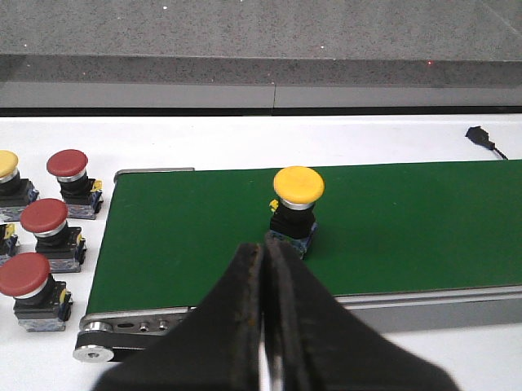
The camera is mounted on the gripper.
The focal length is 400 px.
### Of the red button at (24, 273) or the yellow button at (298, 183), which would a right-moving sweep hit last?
the yellow button

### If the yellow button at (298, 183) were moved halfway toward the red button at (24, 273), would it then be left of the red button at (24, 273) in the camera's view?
no

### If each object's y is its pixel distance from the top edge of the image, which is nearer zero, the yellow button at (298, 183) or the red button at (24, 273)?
the yellow button

